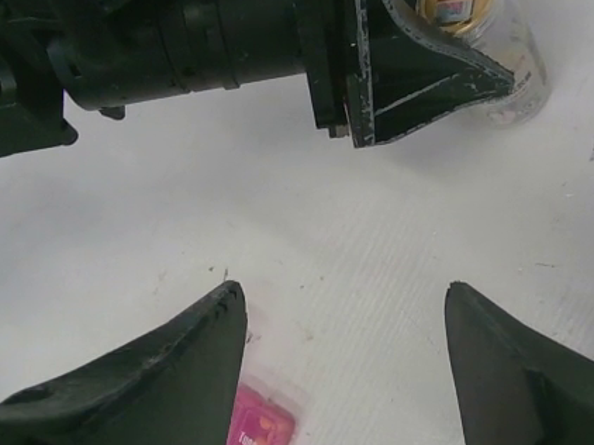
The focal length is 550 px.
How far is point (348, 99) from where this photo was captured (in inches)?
9.47

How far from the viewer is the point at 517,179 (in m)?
0.31

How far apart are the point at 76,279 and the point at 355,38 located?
15.62 inches

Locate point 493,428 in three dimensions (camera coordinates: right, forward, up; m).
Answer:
(0.036, 0.096, -0.038)

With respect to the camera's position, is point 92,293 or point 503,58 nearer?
point 503,58

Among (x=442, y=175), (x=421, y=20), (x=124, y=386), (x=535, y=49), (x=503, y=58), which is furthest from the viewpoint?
(x=442, y=175)

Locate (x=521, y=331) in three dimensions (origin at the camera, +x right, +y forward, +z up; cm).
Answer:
(4.3, 10.2, -2.1)

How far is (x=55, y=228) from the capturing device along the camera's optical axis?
559 millimetres

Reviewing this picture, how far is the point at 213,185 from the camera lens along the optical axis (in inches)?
17.69

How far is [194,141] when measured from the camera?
1.558 ft

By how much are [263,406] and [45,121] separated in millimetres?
210

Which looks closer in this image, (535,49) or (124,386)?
(124,386)

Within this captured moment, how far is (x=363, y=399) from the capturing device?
328 millimetres

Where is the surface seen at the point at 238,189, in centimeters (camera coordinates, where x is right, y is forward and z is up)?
(-4.4, 43.3, 2.6)

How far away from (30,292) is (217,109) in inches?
10.43

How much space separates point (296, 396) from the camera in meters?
0.36

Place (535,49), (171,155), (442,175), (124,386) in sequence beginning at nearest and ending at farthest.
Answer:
(124,386), (535,49), (442,175), (171,155)

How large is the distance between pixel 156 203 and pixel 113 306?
95mm

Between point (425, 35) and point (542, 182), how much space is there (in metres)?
0.13

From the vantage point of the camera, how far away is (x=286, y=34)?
228mm

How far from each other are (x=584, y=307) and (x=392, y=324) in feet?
0.36

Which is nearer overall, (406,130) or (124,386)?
(124,386)

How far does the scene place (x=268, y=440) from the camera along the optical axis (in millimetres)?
335
